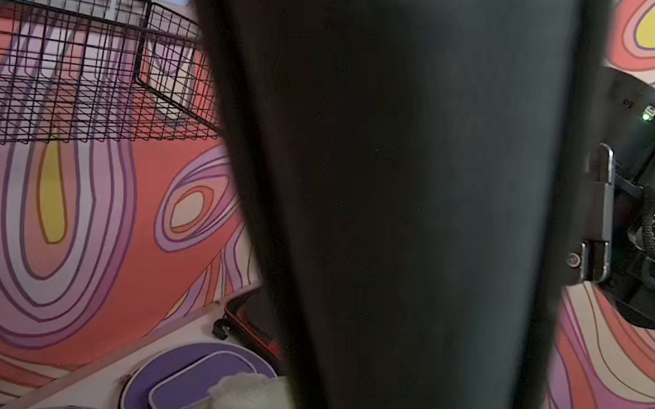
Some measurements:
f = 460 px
Is pixel x=76, y=232 more distant from the camera than 140 cm? Answer yes or no.
no
At what distance from the camera does pixel x=85, y=214 appear?
approx. 63.1 cm
nearer the camera? pixel x=126, y=80 or pixel x=94, y=311
pixel x=126, y=80
Could you tell me how far apart pixel x=100, y=399 and pixel x=626, y=359 really are?
approx. 77.5 cm
How far apart, point to point, are pixel x=76, y=45 and pixel x=94, y=311?
approx. 34.7 cm
Say which is nearer to the lens: pixel x=76, y=45 or pixel x=626, y=359.
pixel x=76, y=45
